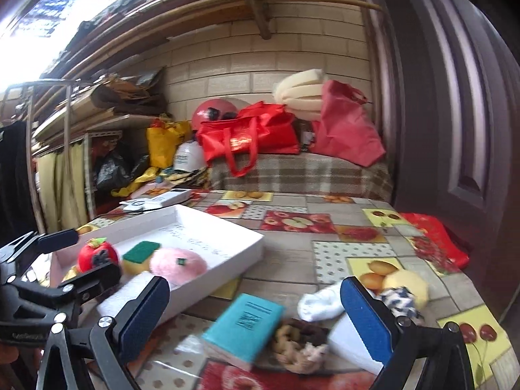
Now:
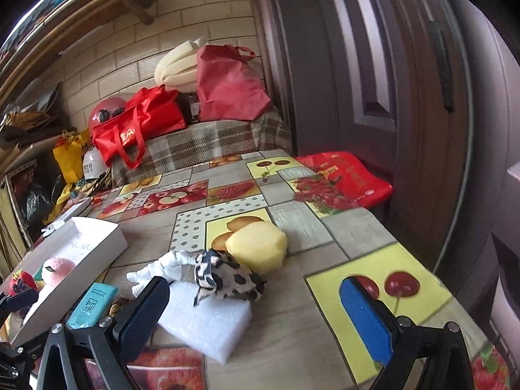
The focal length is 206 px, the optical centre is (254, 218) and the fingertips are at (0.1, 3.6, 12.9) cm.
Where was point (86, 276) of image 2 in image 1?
[216, 280]
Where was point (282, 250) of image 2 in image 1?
[428, 297]
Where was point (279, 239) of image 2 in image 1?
[426, 288]
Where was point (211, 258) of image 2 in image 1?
[408, 295]
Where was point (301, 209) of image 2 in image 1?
[424, 266]
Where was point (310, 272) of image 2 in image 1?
[439, 317]
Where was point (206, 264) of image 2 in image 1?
[408, 299]
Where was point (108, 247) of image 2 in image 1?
[247, 257]
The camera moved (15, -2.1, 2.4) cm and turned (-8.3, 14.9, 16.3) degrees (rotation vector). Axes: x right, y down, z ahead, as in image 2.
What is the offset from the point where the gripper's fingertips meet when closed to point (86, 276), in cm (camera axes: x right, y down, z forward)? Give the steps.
In image 1: (216, 280)
Lens distortion: too large to triangulate
Depth by eye: about 20.9 cm
Right of the camera: about -23.8 cm
Down from the camera: about 8.2 cm
From the fingertips = (right, down, depth) - fingertips = (-23.8, 8.2, 20.9) - (0.1, 3.6, 12.9) = (-23.9, 4.6, 8.0) cm
If I closed now, would that point be between the fingertips? no
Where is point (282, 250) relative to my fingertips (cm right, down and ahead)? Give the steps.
In image 1: (428, 297)
Lens distortion: too large to triangulate
Depth by eye: about 20.6 cm
Right of the camera = (x - centre x) * depth / focal length = (282 - 254) * 20.6 / 206 = 2.8 cm
Down from the camera = (y - centre y) * depth / focal length = (250 - 218) * 20.6 / 206 = 3.2 cm
From the fingertips = (right, down, depth) - fingertips = (2.8, 3.2, 20.6) - (0.1, 3.6, 12.9) = (2.7, -0.4, 7.7) cm
If I closed now, would that point be between the fingertips? no
